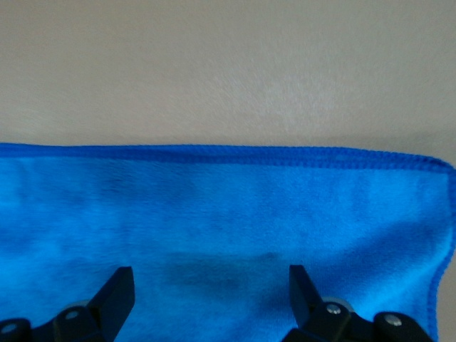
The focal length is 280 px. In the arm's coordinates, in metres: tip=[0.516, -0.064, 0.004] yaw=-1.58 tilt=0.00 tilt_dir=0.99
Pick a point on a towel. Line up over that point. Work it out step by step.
Towel: at (228, 214)
Going straight down, the gripper lands at: (211, 271)
Gap right in the image ≈ 0.011 m
Gap up in the image ≈ 0.035 m
Image right, in the arm's axes = (cos(yaw), sin(yaw)) = (cos(-1.58), sin(-1.58)) = (-0.009, -1.000)
Image up, in the arm's axes = (-sin(yaw), cos(yaw)) = (1.000, -0.009)
Move = gap right · image right + gap up · image up = 0.011 · (-0.009, -1.000) + 0.035 · (1.000, -0.009) = (0.035, -0.011) m
New position = tip + move = (0.516, -0.064) + (0.035, -0.011) = (0.551, -0.075) m
Length of the move = √(0.035² + (-0.011)²) = 0.037 m
Lined up already (within 0.02 m)? 0.037 ≥ 0.02, so no
